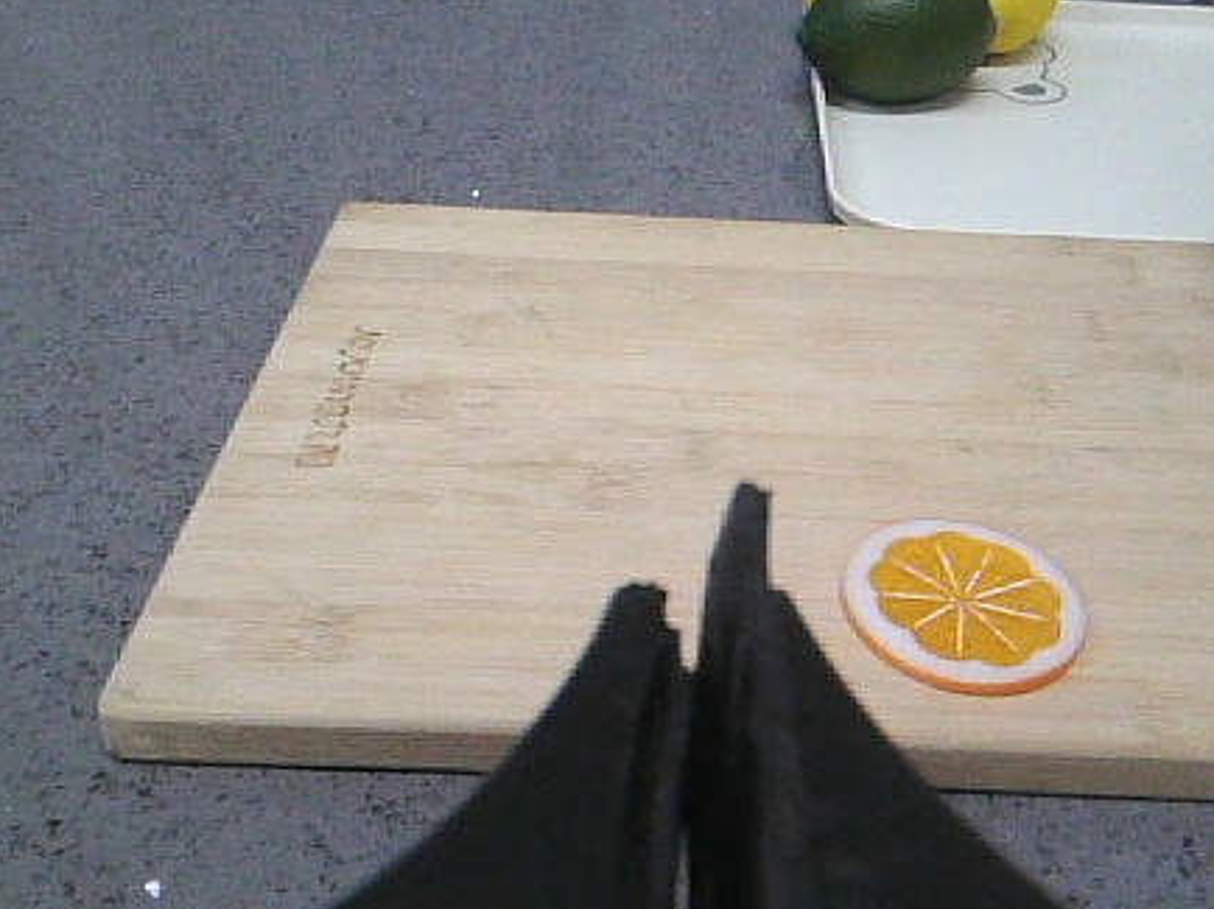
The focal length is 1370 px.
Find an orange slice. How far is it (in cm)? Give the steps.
Position in the image: (966, 605)
Edge pixels: (846, 568), (1082, 647)
Size in the image = √((1082 - 846)² + (647 - 568)²) = 249 px
Real size ≈ 5.8 cm
Depth = focal length × real size / size in the image = 1370 × 5.8 / 249 = 31.9 cm
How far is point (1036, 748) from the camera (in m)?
0.302
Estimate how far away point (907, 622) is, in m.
0.324
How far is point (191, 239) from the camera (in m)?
0.497
